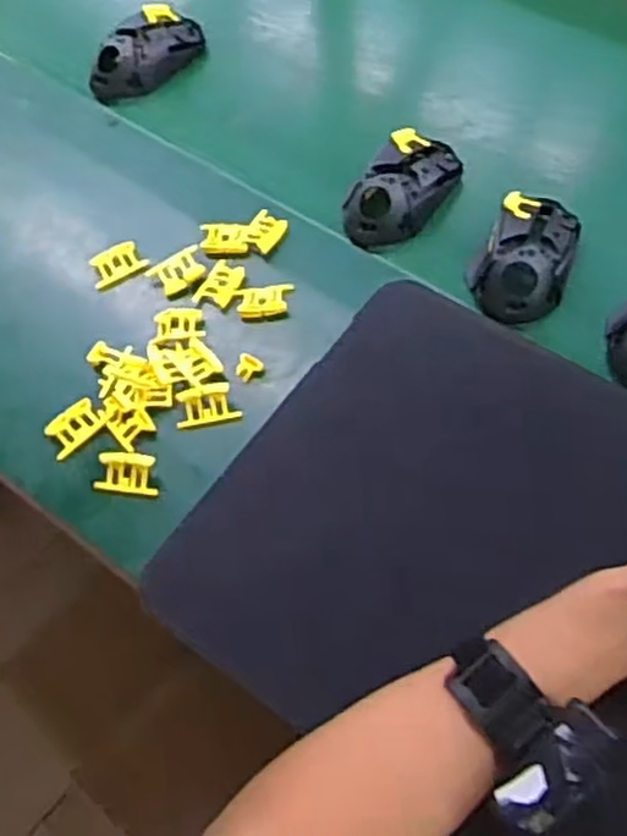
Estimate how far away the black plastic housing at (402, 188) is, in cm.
67.4
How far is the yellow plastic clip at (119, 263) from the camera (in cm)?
66.0
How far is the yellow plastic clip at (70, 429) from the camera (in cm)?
59.0
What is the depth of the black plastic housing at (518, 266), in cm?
63.4
